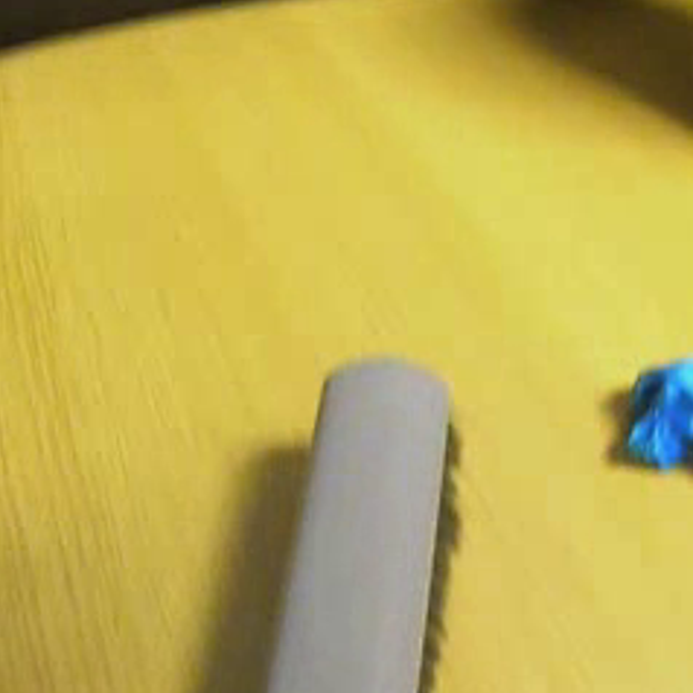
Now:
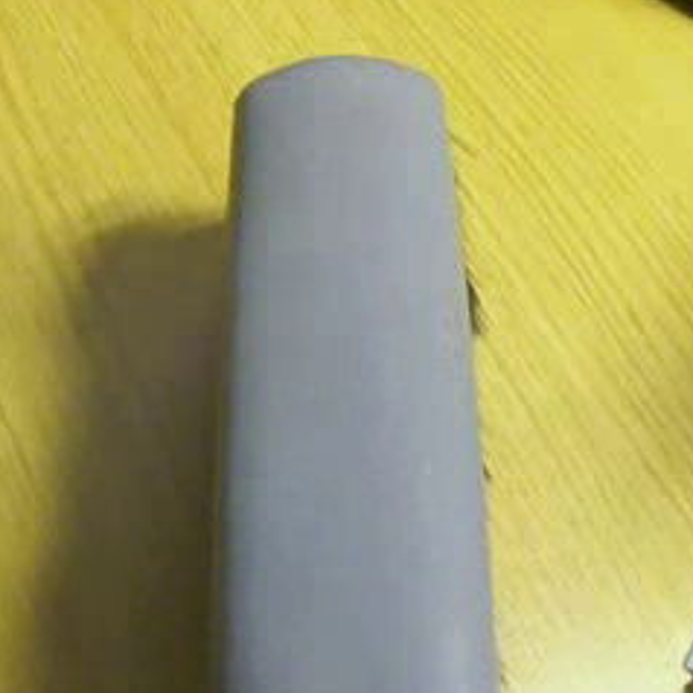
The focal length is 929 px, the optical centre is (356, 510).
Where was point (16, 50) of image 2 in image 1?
[364, 208]
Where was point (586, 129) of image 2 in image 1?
out of view
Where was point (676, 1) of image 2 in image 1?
out of view
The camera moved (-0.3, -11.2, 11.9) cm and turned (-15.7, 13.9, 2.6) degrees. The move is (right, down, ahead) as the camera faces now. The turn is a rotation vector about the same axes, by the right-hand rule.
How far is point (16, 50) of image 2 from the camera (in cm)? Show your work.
Match in image 1: (364, 208)
Lens distortion: too large to triangulate
Depth by eye: about 20.9 cm
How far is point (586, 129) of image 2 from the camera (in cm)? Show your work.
Match in image 1: out of view, so can't triangulate
Depth by eye: about 23.8 cm
